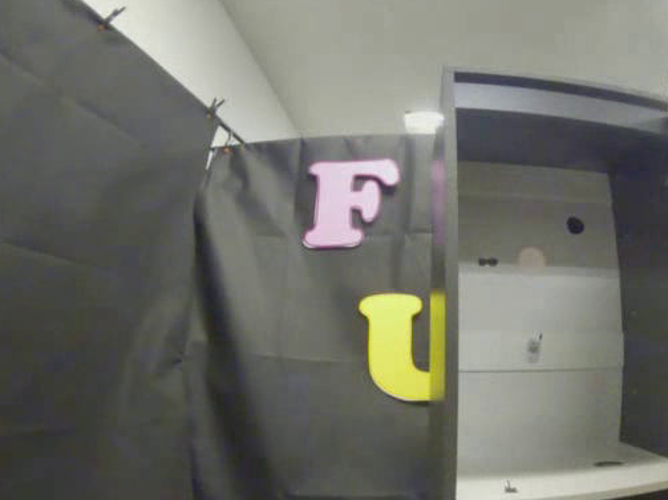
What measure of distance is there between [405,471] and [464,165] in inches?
35.23

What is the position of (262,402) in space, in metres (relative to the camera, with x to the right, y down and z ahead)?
(-0.215, 0.475, 1.112)

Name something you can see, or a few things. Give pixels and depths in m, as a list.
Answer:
- grey cabinet (554, 352): 0.715 m

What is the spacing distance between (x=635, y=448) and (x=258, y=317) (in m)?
1.037

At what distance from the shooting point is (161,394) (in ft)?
3.504

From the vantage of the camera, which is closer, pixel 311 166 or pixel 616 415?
pixel 616 415

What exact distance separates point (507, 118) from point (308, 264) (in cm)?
79.4

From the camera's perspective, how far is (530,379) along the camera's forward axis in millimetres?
705

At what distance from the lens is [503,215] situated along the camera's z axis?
0.823m

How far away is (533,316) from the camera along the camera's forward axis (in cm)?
74.5

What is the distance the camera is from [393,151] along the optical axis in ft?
4.730

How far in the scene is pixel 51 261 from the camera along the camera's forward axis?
2.671 feet

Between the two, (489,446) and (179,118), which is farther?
(179,118)

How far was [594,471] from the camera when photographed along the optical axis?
48.3 centimetres

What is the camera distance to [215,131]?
1.668 m

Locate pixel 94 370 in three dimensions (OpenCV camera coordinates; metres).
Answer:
(-0.593, 0.298, 0.874)

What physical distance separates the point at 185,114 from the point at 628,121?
1.389m

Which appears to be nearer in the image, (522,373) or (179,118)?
(522,373)
